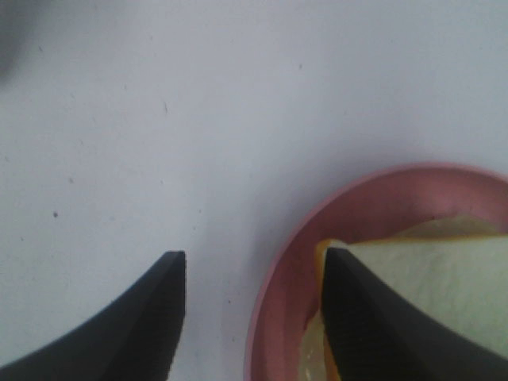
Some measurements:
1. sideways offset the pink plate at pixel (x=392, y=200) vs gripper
Right 75 mm.
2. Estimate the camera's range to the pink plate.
211 mm.
